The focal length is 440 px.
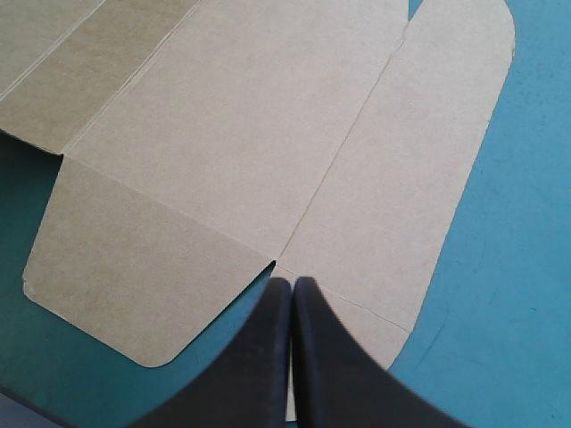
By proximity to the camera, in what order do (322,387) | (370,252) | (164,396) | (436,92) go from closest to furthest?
1. (322,387)
2. (164,396)
3. (370,252)
4. (436,92)

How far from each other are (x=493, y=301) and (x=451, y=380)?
2.43 inches

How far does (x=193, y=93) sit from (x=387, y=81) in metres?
0.169

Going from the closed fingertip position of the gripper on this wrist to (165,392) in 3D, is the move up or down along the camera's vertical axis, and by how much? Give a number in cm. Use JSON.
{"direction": "down", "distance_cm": 8.9}

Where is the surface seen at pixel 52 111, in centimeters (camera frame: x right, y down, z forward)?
(-18.8, -6.7, 36.0)

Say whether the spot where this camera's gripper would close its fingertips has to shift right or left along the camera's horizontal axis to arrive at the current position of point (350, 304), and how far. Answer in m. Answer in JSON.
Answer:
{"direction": "right", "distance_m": 0.042}

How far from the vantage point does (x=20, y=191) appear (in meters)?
0.329

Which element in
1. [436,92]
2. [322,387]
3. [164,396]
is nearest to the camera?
[322,387]

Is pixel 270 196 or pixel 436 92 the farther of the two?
pixel 436 92

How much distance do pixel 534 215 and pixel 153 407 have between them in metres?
0.294

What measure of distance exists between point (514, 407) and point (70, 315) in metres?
0.283

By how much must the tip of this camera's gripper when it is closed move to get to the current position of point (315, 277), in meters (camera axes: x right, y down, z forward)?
(0.020, 0.026, 0.181)

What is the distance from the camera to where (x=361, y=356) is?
0.265ft

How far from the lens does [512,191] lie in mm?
339

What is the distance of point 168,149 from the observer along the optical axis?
1.142ft

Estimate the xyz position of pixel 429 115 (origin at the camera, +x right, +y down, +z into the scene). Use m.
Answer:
(0.122, -0.065, 0.372)

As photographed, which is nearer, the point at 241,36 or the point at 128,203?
the point at 128,203

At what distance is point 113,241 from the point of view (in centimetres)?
31.1

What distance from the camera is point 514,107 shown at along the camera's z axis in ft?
1.235

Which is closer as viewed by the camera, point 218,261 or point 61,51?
point 218,261

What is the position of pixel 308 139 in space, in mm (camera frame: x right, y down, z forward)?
(19, -43, 357)

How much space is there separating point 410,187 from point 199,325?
184 millimetres

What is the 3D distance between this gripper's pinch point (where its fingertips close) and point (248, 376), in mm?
50

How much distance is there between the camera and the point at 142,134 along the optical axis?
13.93 inches

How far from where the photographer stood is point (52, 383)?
269 millimetres

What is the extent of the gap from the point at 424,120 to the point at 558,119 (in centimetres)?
11.3

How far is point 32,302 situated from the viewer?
291 mm
